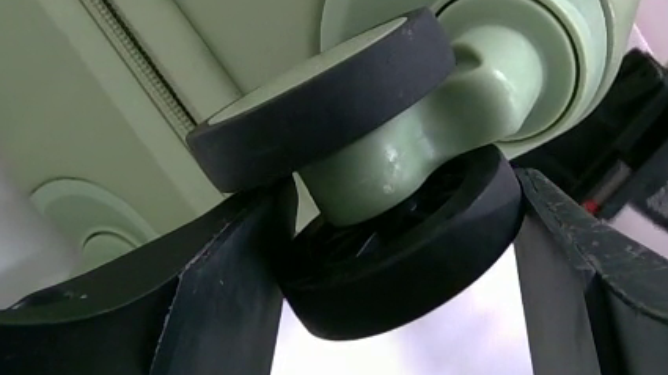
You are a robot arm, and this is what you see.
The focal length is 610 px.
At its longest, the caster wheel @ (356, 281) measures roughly 4.9 centimetres.
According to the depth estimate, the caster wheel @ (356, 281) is 10.7 centimetres from the camera.
